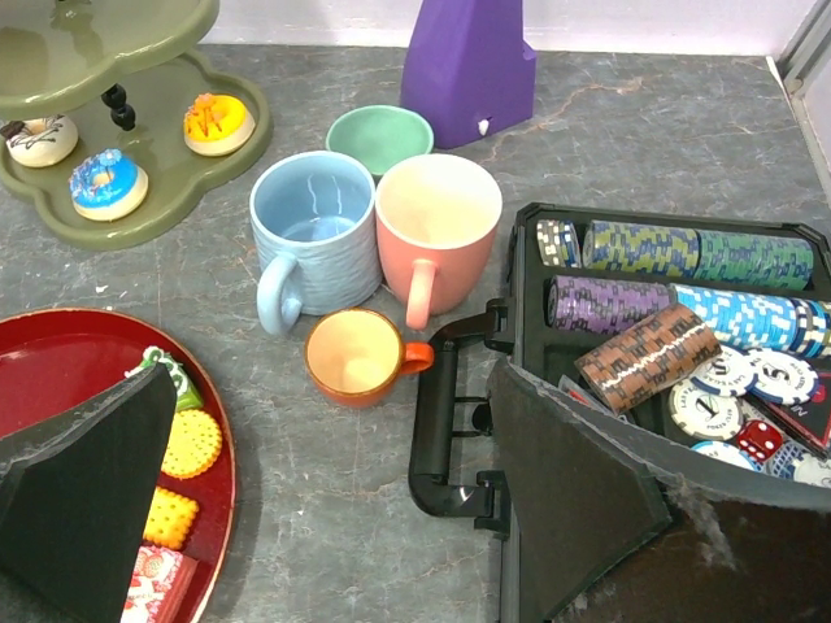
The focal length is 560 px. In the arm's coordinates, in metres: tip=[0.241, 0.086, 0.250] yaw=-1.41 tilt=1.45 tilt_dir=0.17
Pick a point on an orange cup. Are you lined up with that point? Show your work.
Orange cup: at (353, 353)
Where the gripper would land, going straight down: (369, 544)
Gap right in the picture ≈ -0.004 m
Gap up in the picture ≈ 0.110 m
Picture right, in the arm's axes = (cos(yaw), sin(yaw)) = (cos(-1.41), sin(-1.41)) = (0.160, -0.987)
Picture up, in the arm's axes = (-sin(yaw), cos(yaw)) = (0.987, 0.160)
Move = gap right * picture right + gap up * picture up = -0.004 * (0.160, -0.987) + 0.110 * (0.987, 0.160) = (0.108, 0.022) m
Goal = tip + move = (0.241, 0.086) + (0.108, 0.022) = (0.349, 0.108) m
Distance to move = sqrt(0.108^2 + 0.022^2) = 0.110 m
Lined up (within 0.02 m)? 0.110 >= 0.02, so no
